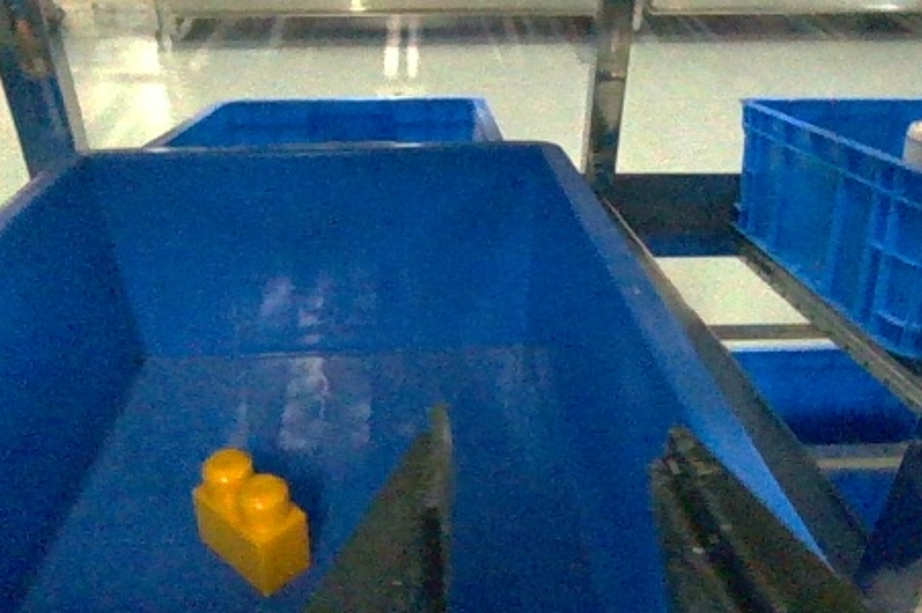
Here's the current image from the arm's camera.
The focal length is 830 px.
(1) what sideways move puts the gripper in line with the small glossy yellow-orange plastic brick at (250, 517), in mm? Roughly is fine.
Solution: left: 123 mm
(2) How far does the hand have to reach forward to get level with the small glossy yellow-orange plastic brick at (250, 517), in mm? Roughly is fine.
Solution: about 227 mm
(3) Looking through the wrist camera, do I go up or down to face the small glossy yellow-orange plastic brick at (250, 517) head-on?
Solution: down
